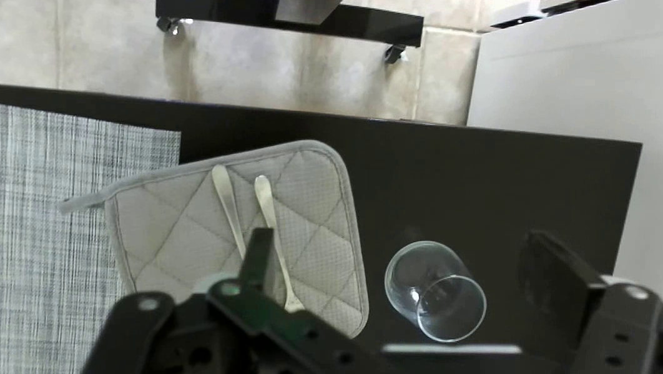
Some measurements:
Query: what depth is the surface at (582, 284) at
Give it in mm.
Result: 128 millimeters.
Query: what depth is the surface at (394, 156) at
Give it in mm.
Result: 512 millimeters.
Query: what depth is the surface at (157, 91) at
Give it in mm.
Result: 1128 millimeters.
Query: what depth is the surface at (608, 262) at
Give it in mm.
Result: 583 millimeters.
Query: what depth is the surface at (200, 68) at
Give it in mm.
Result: 1131 millimeters.
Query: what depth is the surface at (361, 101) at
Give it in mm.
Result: 1207 millimeters.
